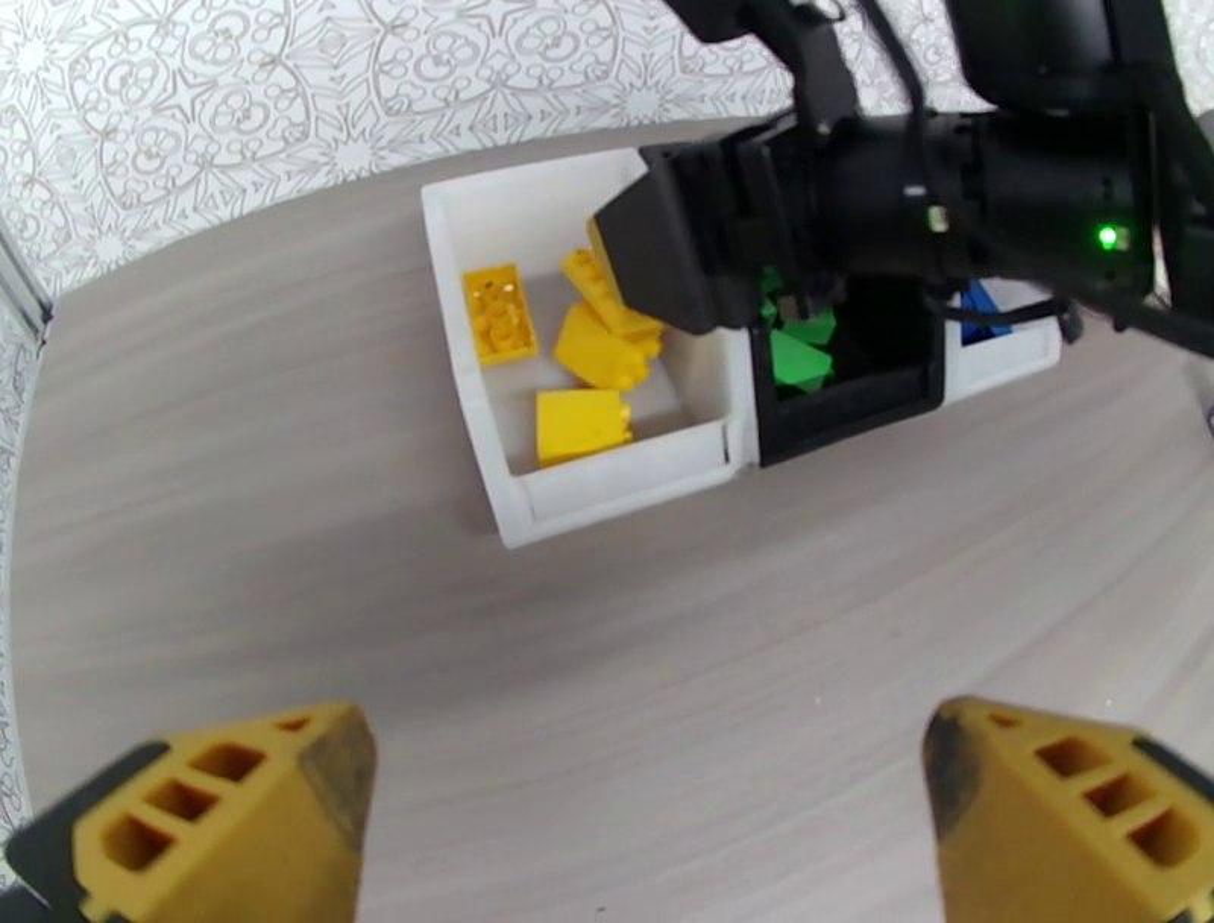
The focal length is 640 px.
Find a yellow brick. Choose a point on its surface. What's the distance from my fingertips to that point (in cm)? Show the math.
Where the fingertips would meet: pixel (651, 752), depth ≈ 9.0 cm
Yellow brick: pixel (578, 424), depth ≈ 28.7 cm
Forward = object depth − fingertip depth = 28.7 − 9.0 = 19.7 cm
Right of the fingertips ≈ -2.8 cm
Down from the fingertips ≈ -5.6 cm
Total distance = √(forward² + right² + down²) = √(19.7² + (-2.8)² + (-5.6)²) = 20.7 cm
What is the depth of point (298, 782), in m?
0.07
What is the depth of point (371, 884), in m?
0.20
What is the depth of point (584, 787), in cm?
23.7
